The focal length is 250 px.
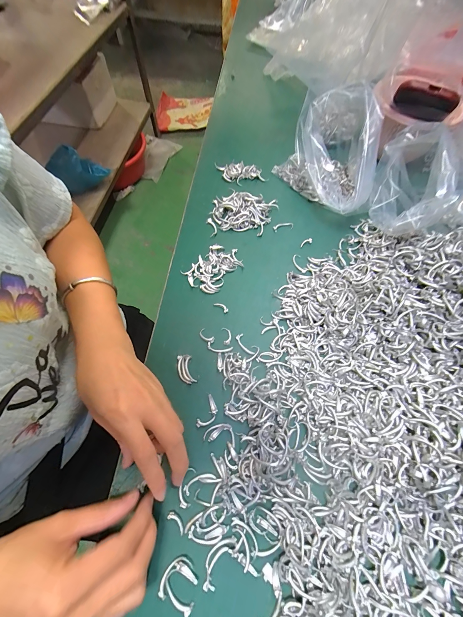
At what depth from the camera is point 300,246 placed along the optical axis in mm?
378

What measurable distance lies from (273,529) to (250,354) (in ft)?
0.526

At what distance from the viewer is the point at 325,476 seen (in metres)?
0.246

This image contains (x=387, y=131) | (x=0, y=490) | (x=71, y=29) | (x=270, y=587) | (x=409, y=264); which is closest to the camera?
(x=270, y=587)

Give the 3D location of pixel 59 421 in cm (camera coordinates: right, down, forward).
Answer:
(-16.6, 10.9, 24.4)

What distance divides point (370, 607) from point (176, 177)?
167.9 centimetres

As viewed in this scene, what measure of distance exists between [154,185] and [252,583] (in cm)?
160.2

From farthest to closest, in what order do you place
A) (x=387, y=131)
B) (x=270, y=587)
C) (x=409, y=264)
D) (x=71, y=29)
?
1. (x=71, y=29)
2. (x=387, y=131)
3. (x=409, y=264)
4. (x=270, y=587)

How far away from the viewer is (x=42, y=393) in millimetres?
221

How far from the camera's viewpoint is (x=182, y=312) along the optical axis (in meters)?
0.319

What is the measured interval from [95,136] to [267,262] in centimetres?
146.9

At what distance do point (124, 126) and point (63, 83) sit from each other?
30.1cm

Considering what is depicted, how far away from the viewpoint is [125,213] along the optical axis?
50.93 inches

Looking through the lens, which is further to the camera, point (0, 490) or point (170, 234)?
point (170, 234)

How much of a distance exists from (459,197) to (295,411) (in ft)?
1.073

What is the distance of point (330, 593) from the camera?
204mm

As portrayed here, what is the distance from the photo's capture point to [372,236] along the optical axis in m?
0.382

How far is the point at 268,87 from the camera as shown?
0.605 m

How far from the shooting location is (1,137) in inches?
7.76

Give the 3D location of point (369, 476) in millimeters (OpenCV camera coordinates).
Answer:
(127, 155, 233)

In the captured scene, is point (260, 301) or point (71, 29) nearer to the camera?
point (260, 301)

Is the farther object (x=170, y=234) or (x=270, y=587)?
(x=170, y=234)

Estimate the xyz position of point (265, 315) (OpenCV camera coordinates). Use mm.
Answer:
(43, 10, 322)
